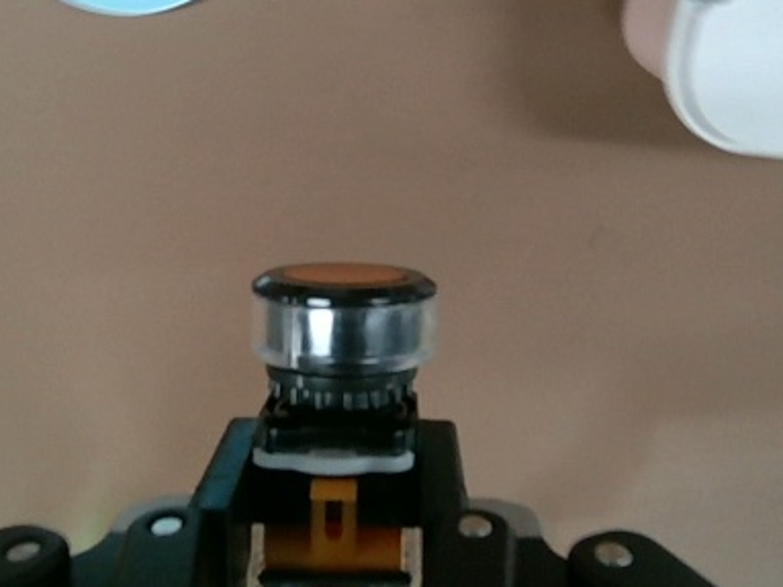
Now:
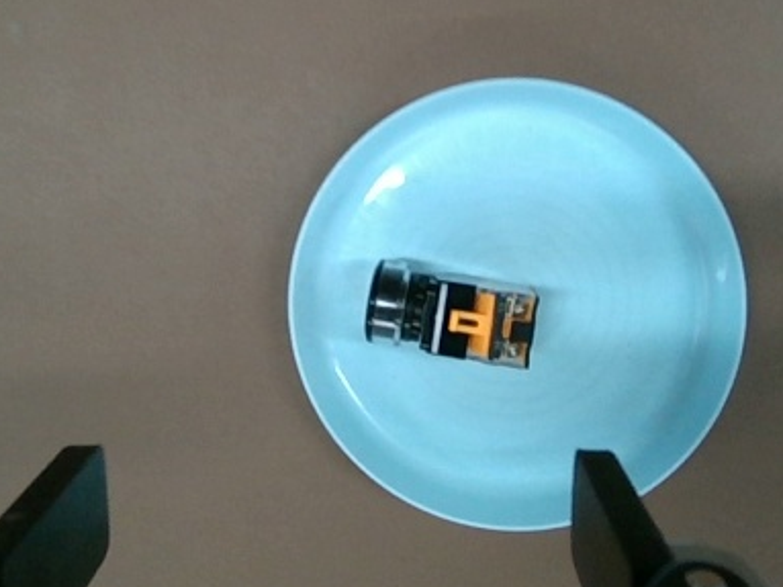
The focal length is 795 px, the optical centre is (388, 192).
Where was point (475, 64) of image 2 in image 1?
out of view
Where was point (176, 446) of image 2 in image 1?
out of view
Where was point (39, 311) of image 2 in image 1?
out of view
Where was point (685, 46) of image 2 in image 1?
out of view
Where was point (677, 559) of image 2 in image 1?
on the gripper
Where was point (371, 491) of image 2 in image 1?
out of view
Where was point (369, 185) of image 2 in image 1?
out of view
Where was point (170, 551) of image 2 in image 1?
out of view
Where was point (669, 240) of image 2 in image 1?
out of view
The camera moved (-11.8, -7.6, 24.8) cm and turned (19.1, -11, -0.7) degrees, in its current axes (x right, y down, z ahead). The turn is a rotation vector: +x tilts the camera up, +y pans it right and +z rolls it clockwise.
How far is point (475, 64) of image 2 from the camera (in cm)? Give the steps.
Match in image 1: out of view, so can't triangulate
Estimated depth ≈ 34.3 cm
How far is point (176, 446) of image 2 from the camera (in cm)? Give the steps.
Match in image 1: out of view, so can't triangulate
Estimated depth ≈ 35.6 cm
